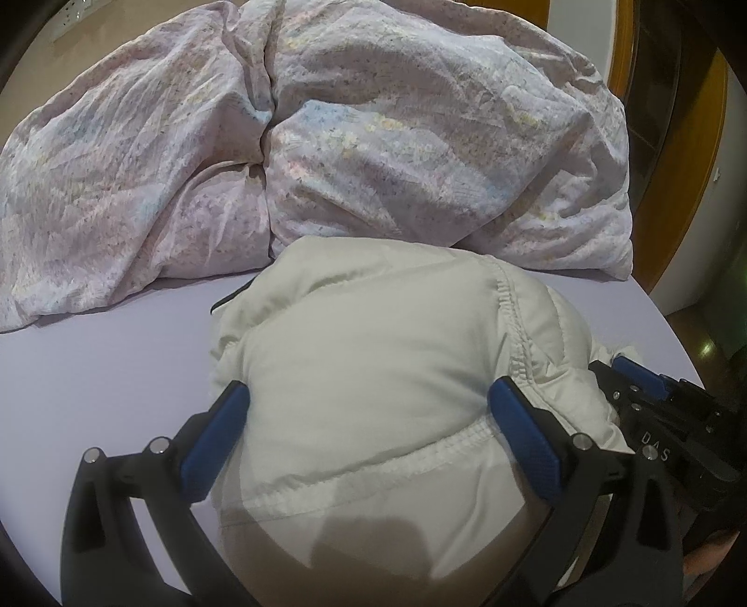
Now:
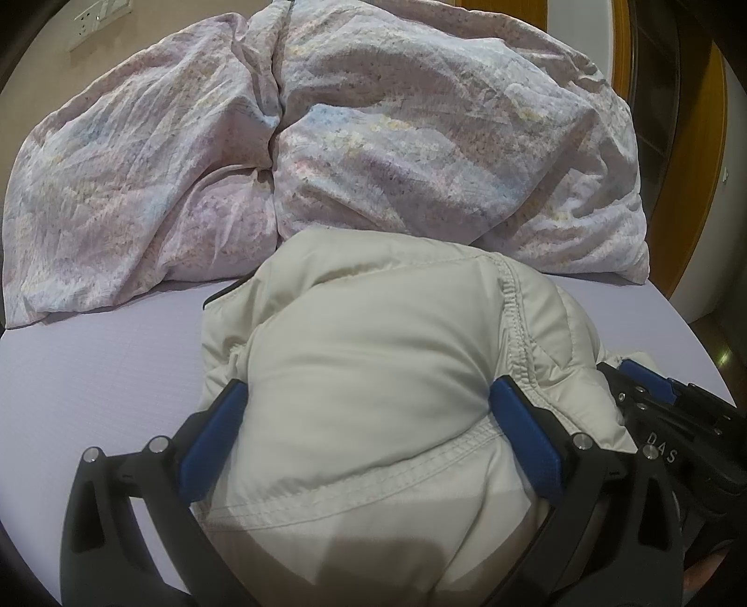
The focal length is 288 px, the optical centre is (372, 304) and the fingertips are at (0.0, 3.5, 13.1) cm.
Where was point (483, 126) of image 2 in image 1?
[477, 128]
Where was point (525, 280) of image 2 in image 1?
[517, 280]
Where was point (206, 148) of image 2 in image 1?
[197, 146]
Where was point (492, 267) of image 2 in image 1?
[485, 269]
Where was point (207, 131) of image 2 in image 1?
[197, 129]
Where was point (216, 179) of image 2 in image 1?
[207, 177]
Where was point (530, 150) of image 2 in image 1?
[522, 154]
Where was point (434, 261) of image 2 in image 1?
[428, 265]
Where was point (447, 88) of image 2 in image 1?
[444, 89]
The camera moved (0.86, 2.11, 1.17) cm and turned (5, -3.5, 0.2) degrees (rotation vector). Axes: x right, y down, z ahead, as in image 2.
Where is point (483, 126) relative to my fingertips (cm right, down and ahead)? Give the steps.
Same point in image 1: (477, 128)
Lens distortion: too large to triangulate
Depth ~ 22.5 cm
Right of the camera ~ 10.8 cm
Down from the camera ~ -17.3 cm
From the fingertips = (right, down, depth) - fingertips = (10.8, -17.3, 22.5) - (0.0, 3.5, 13.1) = (10.8, -20.8, 9.4) cm
Would the fingertips close on that exact spot? no
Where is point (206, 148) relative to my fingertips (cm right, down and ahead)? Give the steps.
Same point in image 1: (197, 146)
Lens distortion: noticeable, but triangulation still works here
Without the rotation = (197, 146) rotated by (-5, 3.5, -0.2) degrees = (226, 182)
Shift in y = 182 - 148 = 34 px
Pixels from centre = 182 - 304 = -122 px
Depth = (focal length * move down - pixels from centre * move ahead) / shift = (288 * 2.11 - (-122) * 1.17) / 34 = (607.68 - (-142.74)) / 34 = 750.42 / 34 = 22.1 cm
Right of the camera ~ -16.6 cm
Down from the camera ~ -15.6 cm
From the fingertips = (right, down, depth) - fingertips = (-16.6, -15.6, 22.1) - (0.0, 3.5, 13.1) = (-16.6, -19.1, 9.0) cm
Would the fingertips close on that exact spot? no
